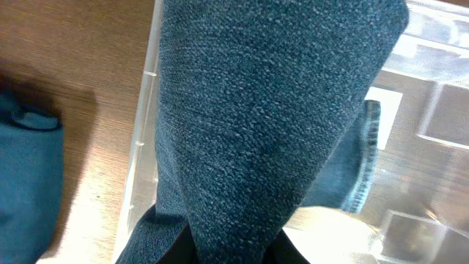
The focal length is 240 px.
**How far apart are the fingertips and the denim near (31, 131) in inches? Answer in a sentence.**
The gap from the gripper tips to the denim near (31, 131) is around 11.0 inches.

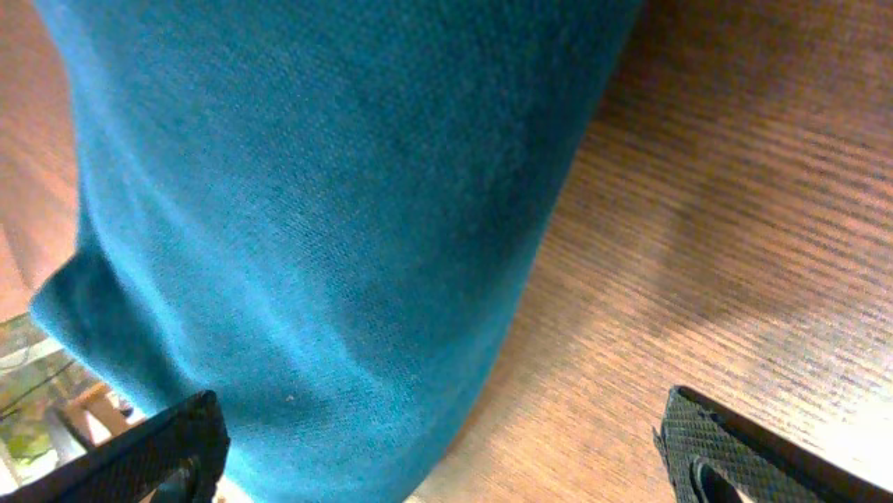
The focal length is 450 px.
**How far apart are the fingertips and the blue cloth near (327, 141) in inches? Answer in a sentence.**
The gap from the gripper tips to the blue cloth is around 2.3 inches.

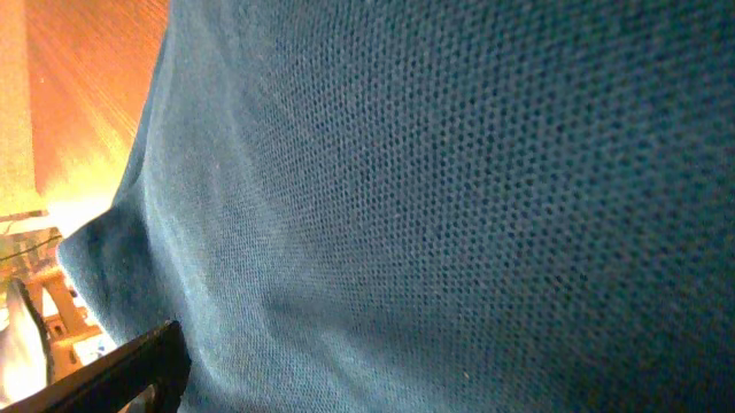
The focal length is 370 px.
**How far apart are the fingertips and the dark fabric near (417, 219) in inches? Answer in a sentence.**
The gap from the gripper tips to the dark fabric is around 1.7 inches.

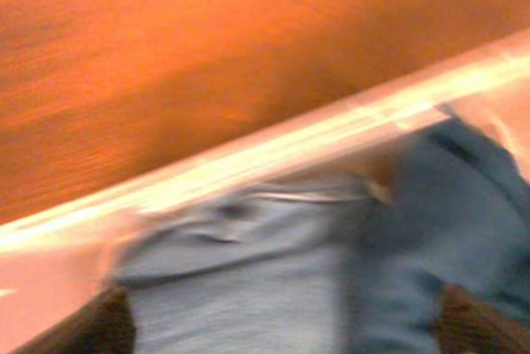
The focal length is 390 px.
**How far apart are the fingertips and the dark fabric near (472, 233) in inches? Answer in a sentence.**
The gap from the gripper tips to the dark fabric near (472, 233) is around 6.3 inches.

